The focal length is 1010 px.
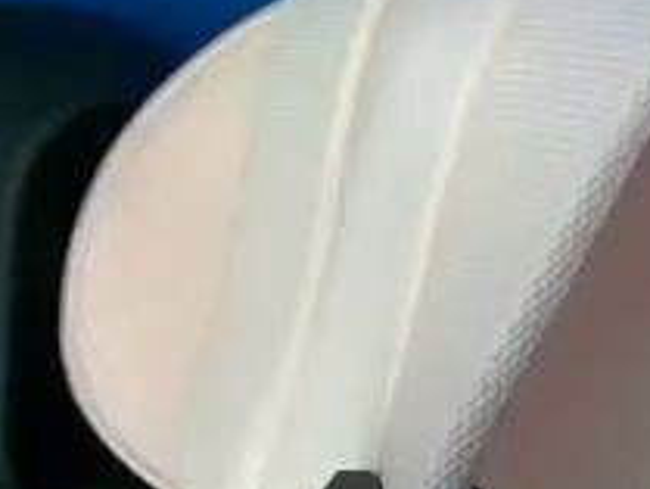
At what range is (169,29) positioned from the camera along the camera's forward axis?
0.24 m

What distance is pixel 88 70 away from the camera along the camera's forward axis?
218mm

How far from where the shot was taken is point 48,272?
20.8cm

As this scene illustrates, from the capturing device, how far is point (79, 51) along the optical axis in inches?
8.94

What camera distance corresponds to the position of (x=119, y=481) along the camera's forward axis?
0.23 m

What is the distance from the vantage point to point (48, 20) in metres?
0.24

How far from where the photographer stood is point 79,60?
22.2cm
